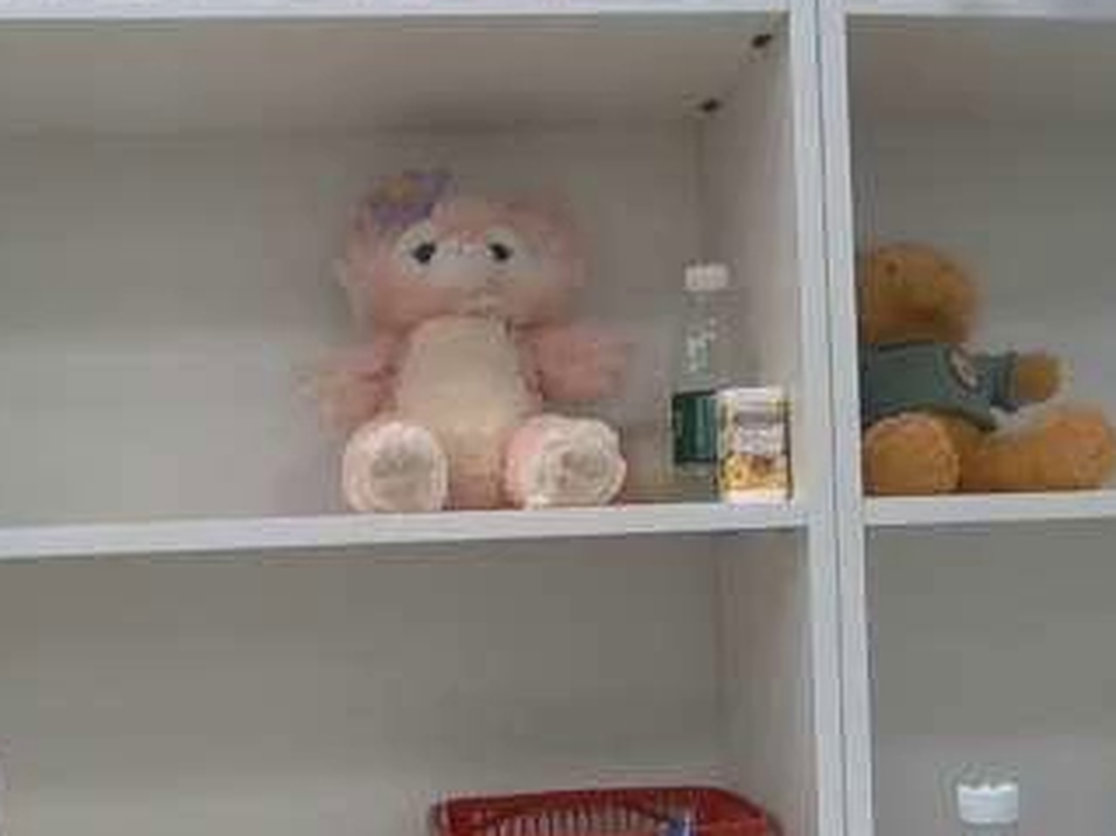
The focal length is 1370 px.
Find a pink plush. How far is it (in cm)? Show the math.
Position in the image: (460, 285)
Edges: (369, 342), (620, 342)
Apparent size = 620 - 369 = 251 px
Real size ≈ 18.9 cm
Depth = focal length * real size / apparent size = 1370 * 18.9 / 251 = 103.2 cm
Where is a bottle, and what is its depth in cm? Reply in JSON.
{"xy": [708, 358], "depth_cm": 101.0}
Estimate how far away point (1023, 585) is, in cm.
118.5
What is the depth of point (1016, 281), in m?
1.182
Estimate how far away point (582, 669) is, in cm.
115.3
